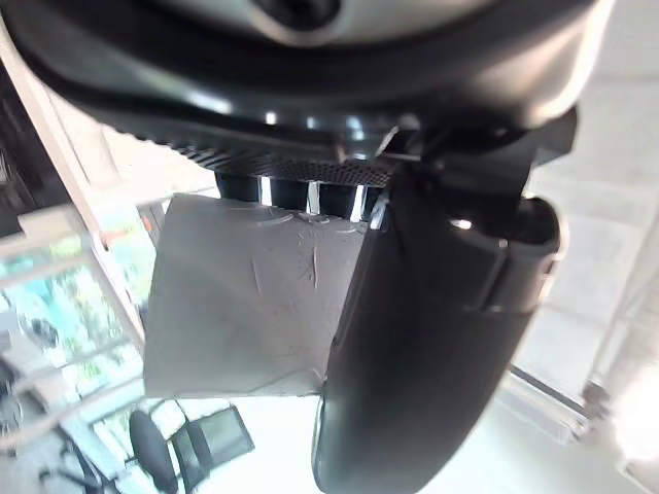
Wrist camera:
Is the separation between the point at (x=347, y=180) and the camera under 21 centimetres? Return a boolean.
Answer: True
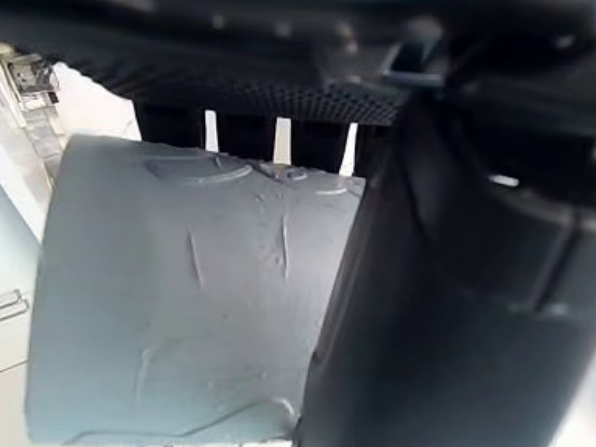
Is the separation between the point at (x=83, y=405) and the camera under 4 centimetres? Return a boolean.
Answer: False
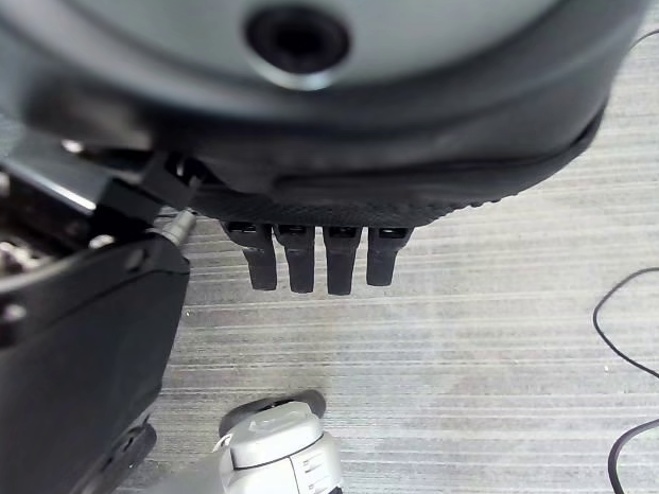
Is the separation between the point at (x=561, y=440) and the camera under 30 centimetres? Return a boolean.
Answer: False
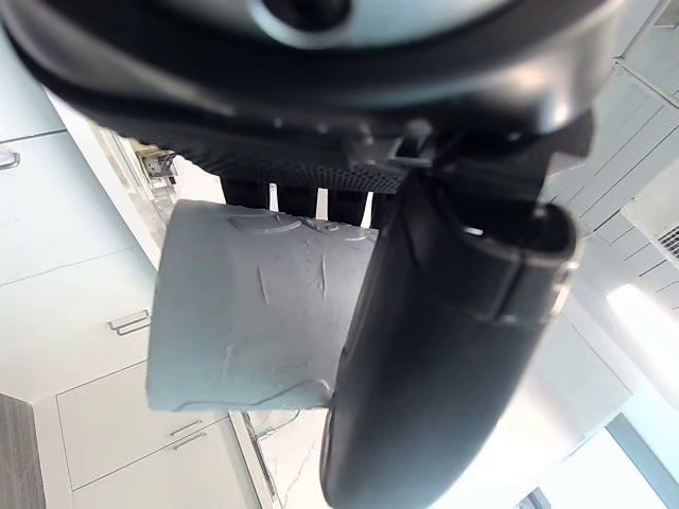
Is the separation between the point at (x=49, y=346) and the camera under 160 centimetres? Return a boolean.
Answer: True
